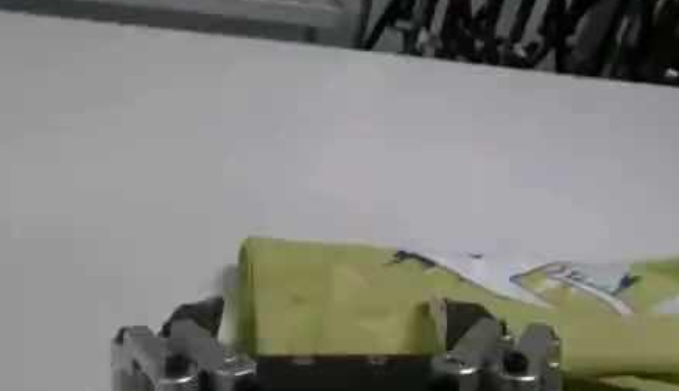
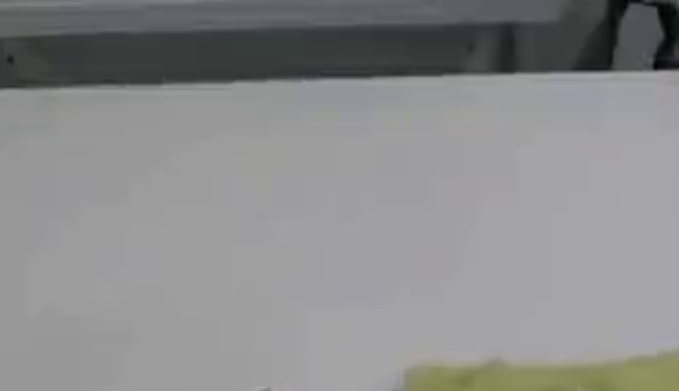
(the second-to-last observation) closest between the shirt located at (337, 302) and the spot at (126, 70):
the shirt located at (337, 302)
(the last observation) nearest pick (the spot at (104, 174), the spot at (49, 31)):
the spot at (104, 174)
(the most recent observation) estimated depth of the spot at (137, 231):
32.4 centimeters
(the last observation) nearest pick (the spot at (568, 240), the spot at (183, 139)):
the spot at (568, 240)
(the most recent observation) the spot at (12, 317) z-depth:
27.3 centimeters
